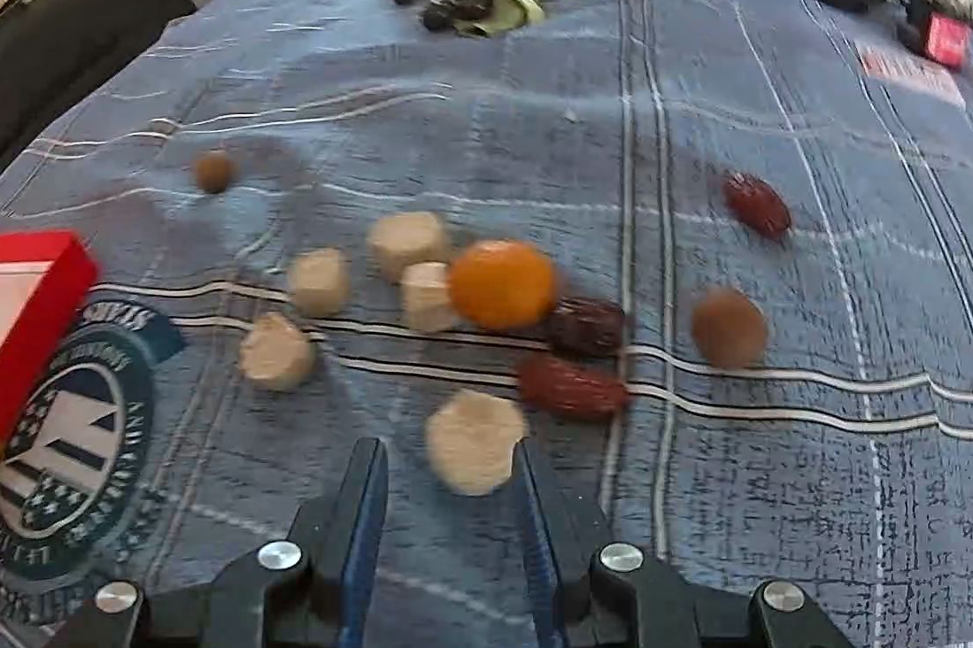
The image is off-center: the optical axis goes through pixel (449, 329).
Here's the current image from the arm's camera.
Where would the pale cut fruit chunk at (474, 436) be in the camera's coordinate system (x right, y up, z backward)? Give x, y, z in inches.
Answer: (0.3, -1.2, -5.6)
